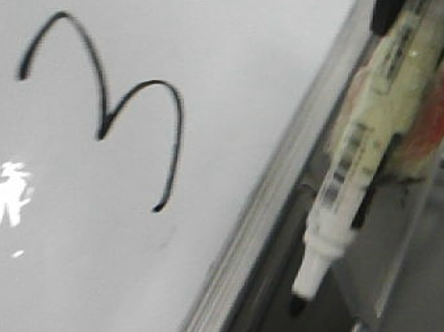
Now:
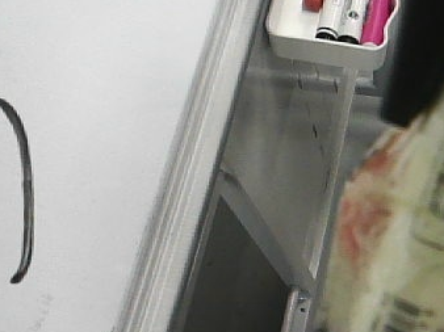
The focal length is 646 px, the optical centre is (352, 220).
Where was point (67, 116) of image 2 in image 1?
[210, 106]
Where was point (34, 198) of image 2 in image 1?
[178, 157]
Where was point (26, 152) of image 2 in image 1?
[180, 125]
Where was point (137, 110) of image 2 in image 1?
[257, 112]
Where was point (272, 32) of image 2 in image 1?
hidden
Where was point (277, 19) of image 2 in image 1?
hidden
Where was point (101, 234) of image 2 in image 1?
[217, 193]
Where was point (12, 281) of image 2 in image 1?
[153, 210]
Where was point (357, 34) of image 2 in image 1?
hidden
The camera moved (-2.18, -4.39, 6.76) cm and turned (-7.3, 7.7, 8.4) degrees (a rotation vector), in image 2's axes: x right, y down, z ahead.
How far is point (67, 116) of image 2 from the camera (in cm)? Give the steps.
Match in image 1: (210, 106)
Lens distortion: small
Without the rotation = (210, 106) rotated by (7.3, -7.7, -8.4) degrees = (87, 43)
Shift in y = 43 - 116 = -73 px
Pixels from centre = 43 - 220 = -177 px
Depth = (focal length * move down - pixels from centre * move ahead) / shift = (646 * (-4.39) - (-177) * 6.76) / (-73) = (-2835.94 - (-1196.52)) / (-73) = -1639.42 / (-73) = 22.5 cm
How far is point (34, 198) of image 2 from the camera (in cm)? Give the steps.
Match in image 1: (178, 157)
Lens distortion: small
Without the rotation = (178, 157) rotated by (7.3, -7.7, -8.4) degrees = (62, 102)
Shift in y = 102 - 198 = -96 px
Pixels from centre = 102 - 220 = -118 px
Depth = (focal length * move down - pixels from centre * move ahead) / shift = (646 * (-4.39) - (-118) * 6.76) / (-96) = (-2835.94 - (-797.68)) / (-96) = -2038.26 / (-96) = 21.2 cm
